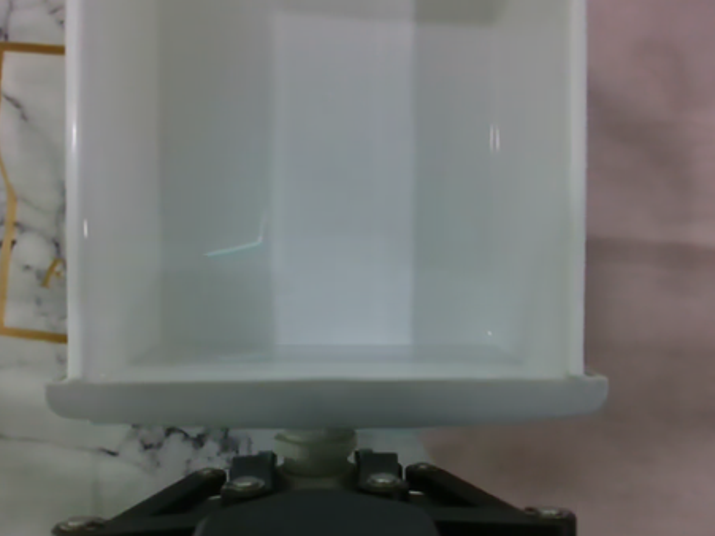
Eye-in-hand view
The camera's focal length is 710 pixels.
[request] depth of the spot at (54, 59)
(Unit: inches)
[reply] Looks like 15.2 inches.
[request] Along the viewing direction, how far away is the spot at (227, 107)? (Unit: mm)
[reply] Roughly 300 millimetres.
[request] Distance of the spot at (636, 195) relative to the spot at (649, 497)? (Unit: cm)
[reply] Somewhere around 16.7 centimetres.
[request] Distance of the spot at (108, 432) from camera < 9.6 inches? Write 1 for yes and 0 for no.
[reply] 0
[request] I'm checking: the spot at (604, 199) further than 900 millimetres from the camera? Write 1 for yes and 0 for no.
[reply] 0
